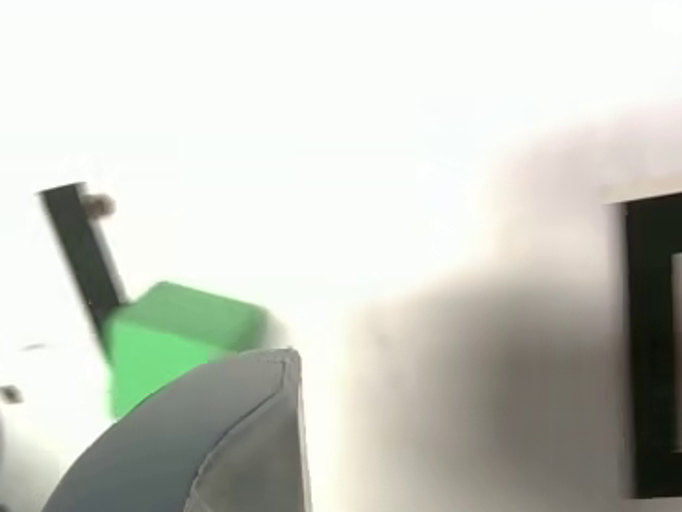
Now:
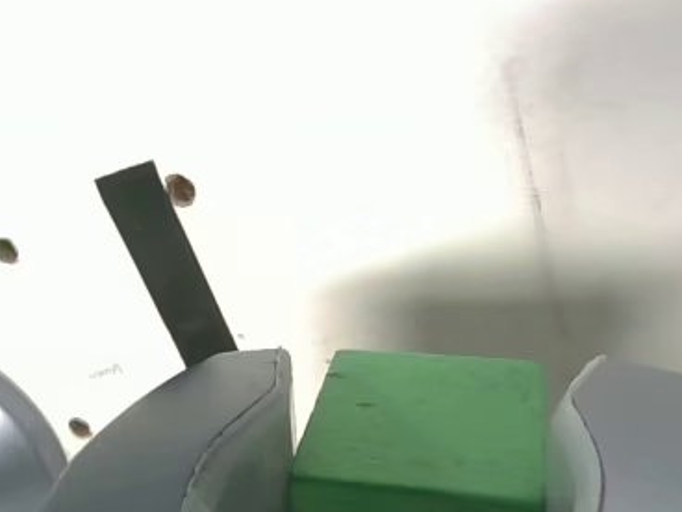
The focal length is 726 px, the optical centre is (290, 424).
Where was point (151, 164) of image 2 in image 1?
[83, 183]
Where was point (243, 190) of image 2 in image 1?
[147, 210]
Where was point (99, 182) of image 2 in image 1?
[39, 195]
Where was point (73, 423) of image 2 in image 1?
[6, 390]
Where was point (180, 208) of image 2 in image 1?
[103, 219]
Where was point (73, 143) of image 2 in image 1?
[22, 163]
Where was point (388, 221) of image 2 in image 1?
[252, 243]
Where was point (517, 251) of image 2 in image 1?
[345, 273]
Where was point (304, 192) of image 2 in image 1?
[192, 215]
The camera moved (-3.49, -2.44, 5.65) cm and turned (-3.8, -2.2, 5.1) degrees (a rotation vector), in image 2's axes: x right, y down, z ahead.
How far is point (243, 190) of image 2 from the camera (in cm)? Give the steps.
In image 1: (147, 210)
Lens distortion: small
Corrected for the turn = (147, 210) rotated by (3.8, 2.2, -5.1) degrees = (152, 171)
Shift in x = 152 - 243 = -91 px
Pixels from centre = 152 - 290 = -138 px
Depth = (focal length * move right - pixels from centre * move ahead) / shift = (726 * (-3.49) - (-138) * 5.65) / (-91) = (-2533.74 - (-779.7)) / (-91) = -1754.04 / (-91) = 19.3 cm
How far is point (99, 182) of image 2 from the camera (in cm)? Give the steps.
In image 1: (39, 195)
Lens distortion: small
Corrected for the turn = (39, 195) rotated by (3.8, 2.2, -5.1) degrees = (43, 167)
Shift in x = 43 - 99 = -56 px
Pixels from centre = 43 - 290 = -247 px
Depth = (focal length * move right - pixels from centre * move ahead) / shift = (726 * (-3.49) - (-247) * 5.65) / (-56) = (-2533.74 - (-1395.55)) / (-56) = -1138.19 / (-56) = 20.3 cm
